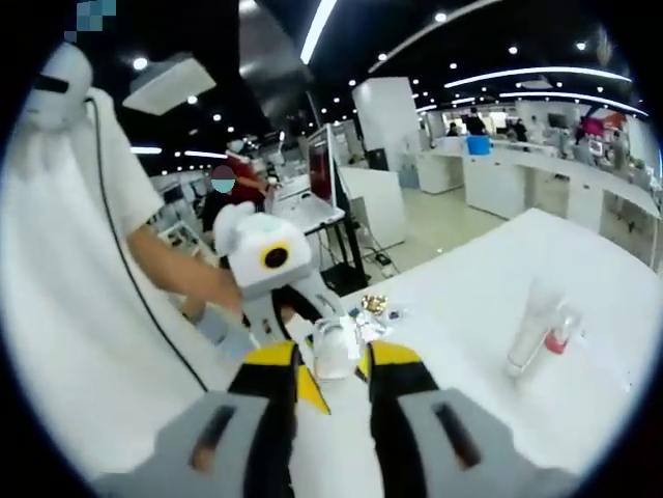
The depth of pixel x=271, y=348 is 101 mm.
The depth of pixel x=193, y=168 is 4356 mm.
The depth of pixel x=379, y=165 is 4466 mm.
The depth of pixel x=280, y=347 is 104 mm.
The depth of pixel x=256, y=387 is 68 mm.
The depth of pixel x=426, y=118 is 4492 mm.
